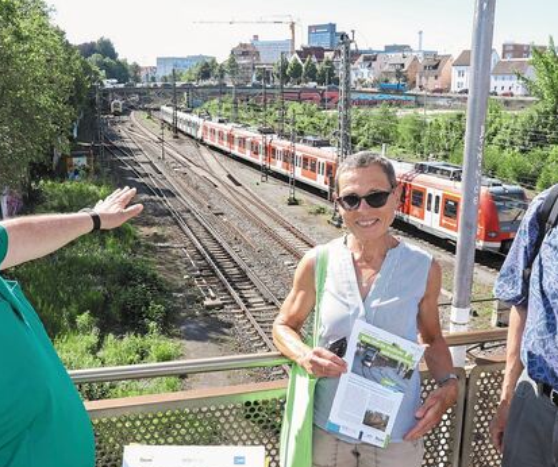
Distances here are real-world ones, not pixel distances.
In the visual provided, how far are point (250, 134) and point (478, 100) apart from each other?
36970 mm

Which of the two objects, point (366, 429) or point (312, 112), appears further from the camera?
point (312, 112)

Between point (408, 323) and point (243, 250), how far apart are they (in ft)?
62.6

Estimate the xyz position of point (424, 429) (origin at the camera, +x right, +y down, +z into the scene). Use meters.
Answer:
(0.57, 0.77, 2.54)

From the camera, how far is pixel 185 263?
20.7 metres

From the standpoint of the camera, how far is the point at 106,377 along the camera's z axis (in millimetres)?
2678

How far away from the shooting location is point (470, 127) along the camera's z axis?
3.67 m

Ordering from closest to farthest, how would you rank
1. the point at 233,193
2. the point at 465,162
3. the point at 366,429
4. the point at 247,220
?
1. the point at 366,429
2. the point at 465,162
3. the point at 247,220
4. the point at 233,193

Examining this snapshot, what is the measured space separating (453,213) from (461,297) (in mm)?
17518

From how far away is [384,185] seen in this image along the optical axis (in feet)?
8.56

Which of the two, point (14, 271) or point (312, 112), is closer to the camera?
point (14, 271)

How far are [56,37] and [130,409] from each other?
31495 mm

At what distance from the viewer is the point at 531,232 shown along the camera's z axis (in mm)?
2616

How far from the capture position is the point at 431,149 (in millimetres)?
47480

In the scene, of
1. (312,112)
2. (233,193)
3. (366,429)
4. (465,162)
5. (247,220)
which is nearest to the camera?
(366,429)

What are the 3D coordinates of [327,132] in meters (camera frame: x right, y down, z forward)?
(4.27, -8.77, 58.03)

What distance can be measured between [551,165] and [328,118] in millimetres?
30103

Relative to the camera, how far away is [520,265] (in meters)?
2.64

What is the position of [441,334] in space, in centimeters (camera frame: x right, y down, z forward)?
(70, 44, 282)

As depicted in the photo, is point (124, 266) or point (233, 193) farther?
point (233, 193)

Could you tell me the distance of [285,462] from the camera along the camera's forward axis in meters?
2.59

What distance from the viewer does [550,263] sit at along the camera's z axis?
2471 mm

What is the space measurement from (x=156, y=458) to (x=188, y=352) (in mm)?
12082
